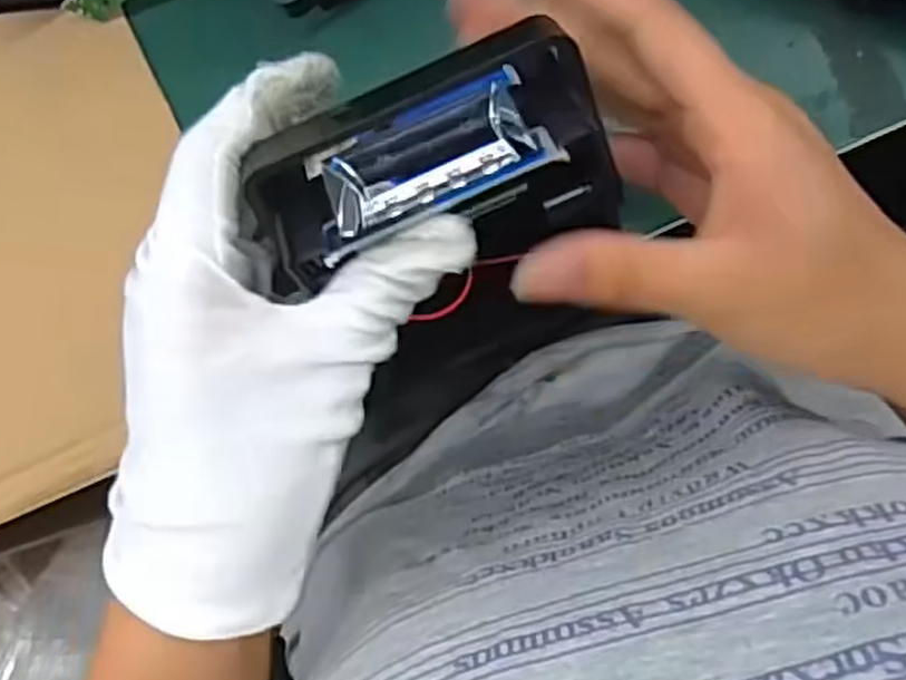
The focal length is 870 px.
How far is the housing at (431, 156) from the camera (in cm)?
23.5
